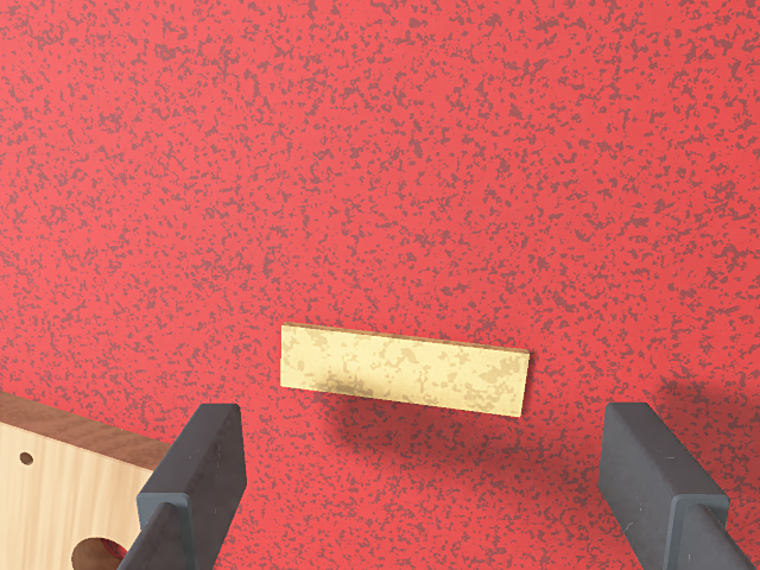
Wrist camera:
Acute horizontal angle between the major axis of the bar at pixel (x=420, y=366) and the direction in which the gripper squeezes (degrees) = 5
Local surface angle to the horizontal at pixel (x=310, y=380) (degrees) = 0
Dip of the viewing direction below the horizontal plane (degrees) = 72
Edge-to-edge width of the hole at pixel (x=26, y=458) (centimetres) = 0.4
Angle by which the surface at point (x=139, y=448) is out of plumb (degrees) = 0
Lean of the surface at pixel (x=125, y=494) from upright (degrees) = 90
